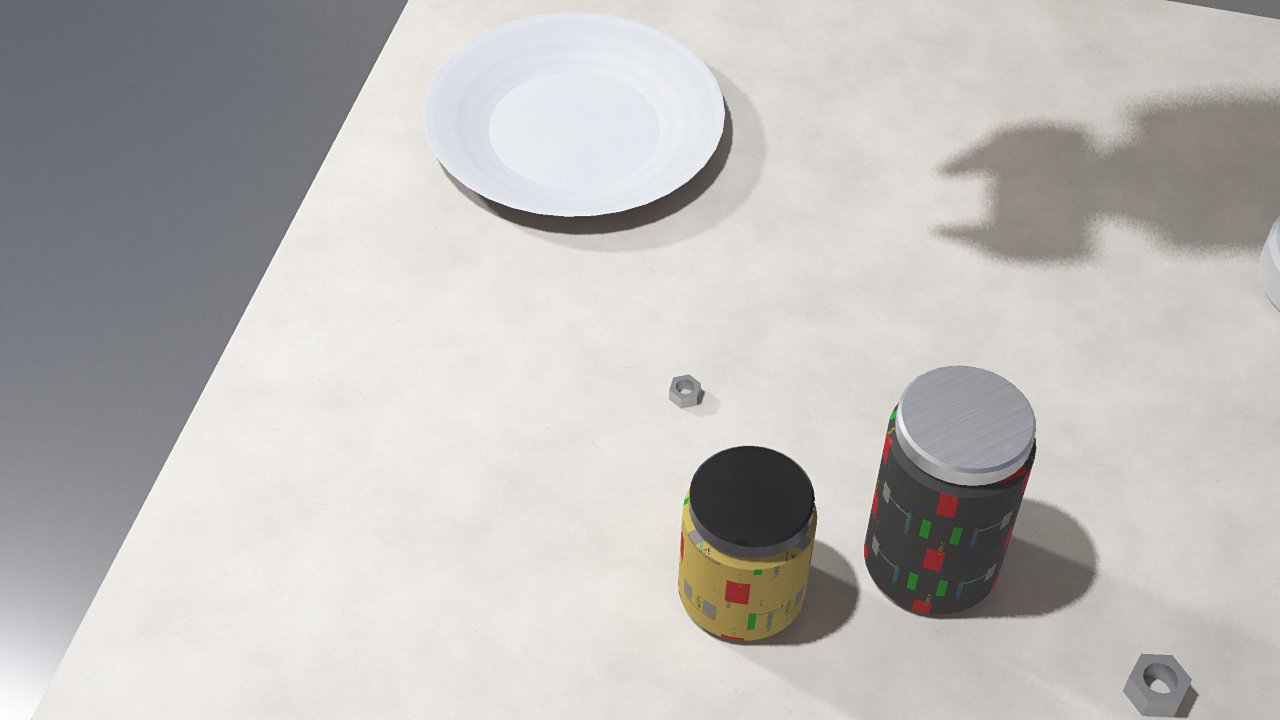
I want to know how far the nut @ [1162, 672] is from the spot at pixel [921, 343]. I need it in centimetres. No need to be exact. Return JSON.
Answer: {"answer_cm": 29}
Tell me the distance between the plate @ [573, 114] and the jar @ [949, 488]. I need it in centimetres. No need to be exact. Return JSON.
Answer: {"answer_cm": 51}
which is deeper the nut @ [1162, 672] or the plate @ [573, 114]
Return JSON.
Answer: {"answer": "plate"}
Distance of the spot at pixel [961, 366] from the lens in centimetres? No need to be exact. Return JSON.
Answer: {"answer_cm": 105}
